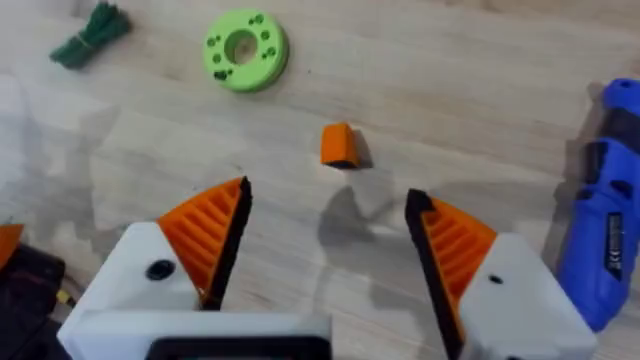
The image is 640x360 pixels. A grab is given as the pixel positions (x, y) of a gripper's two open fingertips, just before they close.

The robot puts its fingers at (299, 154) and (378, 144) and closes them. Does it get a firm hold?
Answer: Yes

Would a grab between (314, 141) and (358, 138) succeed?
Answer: Yes

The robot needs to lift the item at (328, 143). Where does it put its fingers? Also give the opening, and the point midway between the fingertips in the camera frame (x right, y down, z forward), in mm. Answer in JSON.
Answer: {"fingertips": [[312, 148], [362, 140]], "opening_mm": 44, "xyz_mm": [10, -25, 310]}

